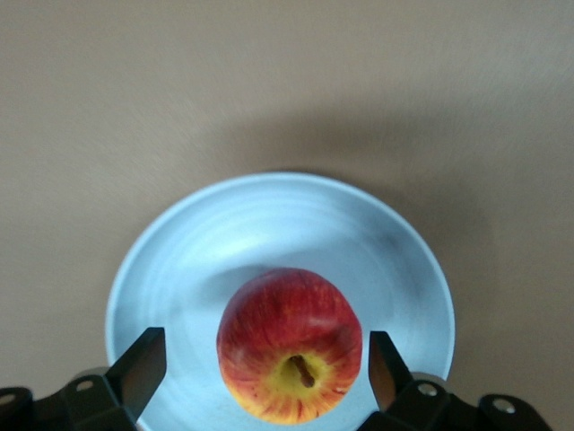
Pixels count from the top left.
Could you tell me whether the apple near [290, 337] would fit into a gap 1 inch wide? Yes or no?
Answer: no
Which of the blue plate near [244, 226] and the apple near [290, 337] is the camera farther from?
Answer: the blue plate
